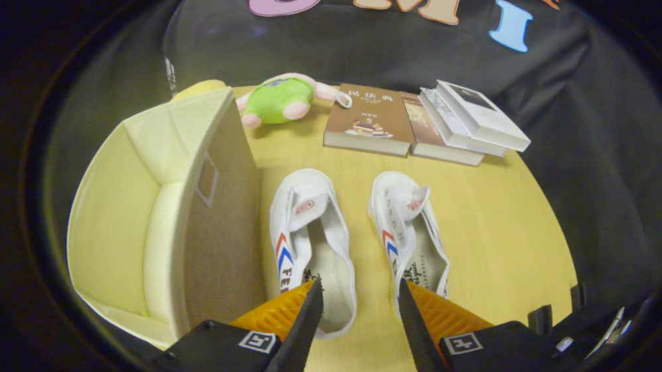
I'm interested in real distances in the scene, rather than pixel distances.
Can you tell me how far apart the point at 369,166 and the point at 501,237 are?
298 mm

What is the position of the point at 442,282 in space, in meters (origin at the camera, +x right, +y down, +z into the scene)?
(0.125, 0.128, 0.202)

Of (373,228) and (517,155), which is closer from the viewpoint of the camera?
(373,228)

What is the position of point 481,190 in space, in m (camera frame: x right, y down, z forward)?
(0.308, 0.007, 0.370)

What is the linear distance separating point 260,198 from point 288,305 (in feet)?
0.802

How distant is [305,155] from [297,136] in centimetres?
6.7

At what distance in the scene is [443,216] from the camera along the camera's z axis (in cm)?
32.6

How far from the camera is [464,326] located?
65 millimetres

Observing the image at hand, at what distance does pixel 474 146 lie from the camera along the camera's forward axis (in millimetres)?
387

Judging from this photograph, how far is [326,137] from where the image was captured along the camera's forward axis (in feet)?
1.320

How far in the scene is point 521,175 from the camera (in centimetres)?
40.5

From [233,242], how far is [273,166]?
0.691 ft

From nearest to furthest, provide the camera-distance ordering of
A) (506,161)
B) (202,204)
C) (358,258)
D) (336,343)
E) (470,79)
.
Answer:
(202,204) < (336,343) < (358,258) < (506,161) < (470,79)

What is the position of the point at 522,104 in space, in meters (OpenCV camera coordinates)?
(0.797, -0.445, 0.599)

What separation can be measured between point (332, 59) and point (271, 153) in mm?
540

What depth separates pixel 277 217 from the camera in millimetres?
251

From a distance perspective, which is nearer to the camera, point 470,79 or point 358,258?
point 358,258

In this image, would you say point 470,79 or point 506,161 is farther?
point 470,79

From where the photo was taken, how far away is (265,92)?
37.6 cm

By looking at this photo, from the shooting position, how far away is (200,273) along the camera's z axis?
114 millimetres

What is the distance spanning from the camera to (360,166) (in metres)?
0.394

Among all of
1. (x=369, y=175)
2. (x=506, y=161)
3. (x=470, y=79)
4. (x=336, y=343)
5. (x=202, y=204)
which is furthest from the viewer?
(x=470, y=79)

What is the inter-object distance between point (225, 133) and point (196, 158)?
7.2 cm
